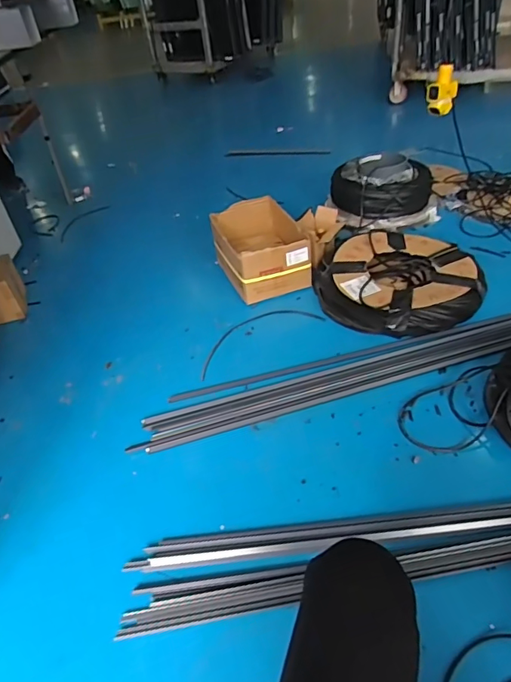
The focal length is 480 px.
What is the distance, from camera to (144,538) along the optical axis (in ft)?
3.447

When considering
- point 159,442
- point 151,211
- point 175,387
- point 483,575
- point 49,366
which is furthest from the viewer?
point 151,211

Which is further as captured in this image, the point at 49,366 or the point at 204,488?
the point at 49,366

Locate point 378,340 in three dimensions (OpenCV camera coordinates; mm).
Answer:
(370, 0, 1440)

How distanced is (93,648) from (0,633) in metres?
0.193

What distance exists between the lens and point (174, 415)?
1299 mm

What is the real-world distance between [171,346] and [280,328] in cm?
35.9

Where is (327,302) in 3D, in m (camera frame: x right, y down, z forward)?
(0.233, -0.124, 1.555)

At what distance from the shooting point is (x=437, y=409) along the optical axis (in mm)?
1247

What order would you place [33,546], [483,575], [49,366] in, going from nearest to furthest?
1. [483,575]
2. [33,546]
3. [49,366]

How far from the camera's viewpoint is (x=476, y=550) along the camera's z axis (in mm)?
971

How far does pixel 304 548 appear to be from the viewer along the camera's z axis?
1.003 meters

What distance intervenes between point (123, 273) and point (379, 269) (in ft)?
3.365

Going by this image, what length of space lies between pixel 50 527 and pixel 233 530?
42.5cm

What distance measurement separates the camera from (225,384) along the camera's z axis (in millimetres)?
1379

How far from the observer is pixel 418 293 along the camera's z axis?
1.468 metres

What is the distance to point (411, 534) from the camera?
3.363ft

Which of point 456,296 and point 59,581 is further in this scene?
point 456,296

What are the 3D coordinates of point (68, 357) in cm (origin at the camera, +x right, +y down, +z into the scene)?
(-61.9, 5.5, 156.4)

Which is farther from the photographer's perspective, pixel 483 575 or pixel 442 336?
pixel 442 336

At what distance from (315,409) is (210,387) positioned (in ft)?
1.017

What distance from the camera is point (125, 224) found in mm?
2299

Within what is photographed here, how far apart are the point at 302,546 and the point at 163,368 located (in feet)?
2.248
